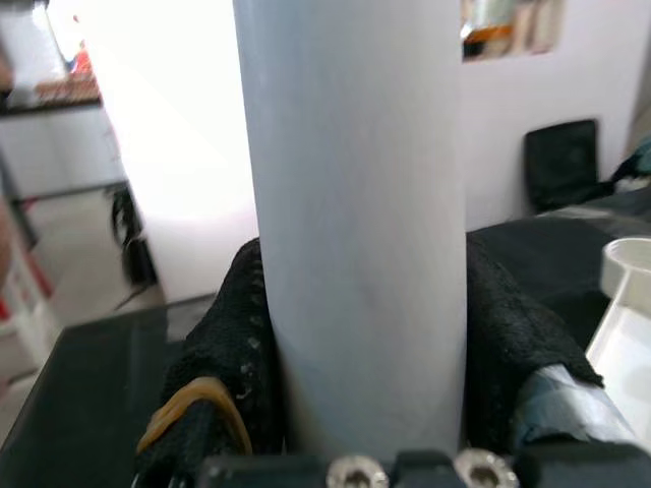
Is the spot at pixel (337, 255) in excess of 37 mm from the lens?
yes
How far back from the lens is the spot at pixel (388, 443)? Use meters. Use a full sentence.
The distance between the lens and the spot at pixel (388, 443) is 0.062 m.
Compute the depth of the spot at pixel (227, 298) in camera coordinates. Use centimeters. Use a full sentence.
The spot at pixel (227, 298) is at a depth of 6.7 cm.
